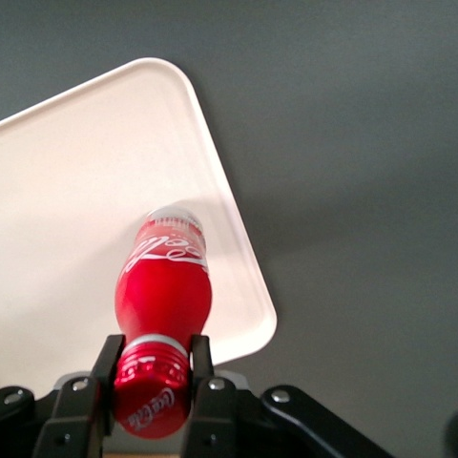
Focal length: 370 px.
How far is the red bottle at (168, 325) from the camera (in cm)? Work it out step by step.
Physical size ≈ 4.0 cm
Edge pixels: (116, 319), (203, 329)
Apparent size = √((203 - 116)² + (329 - 319)²) = 88 px
Distance from the camera = focal length · physical size / apparent size = 370 · 4.0 / 88 = 16.8 cm
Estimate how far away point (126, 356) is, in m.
0.130
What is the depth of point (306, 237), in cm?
30.9
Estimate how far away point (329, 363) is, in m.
0.342
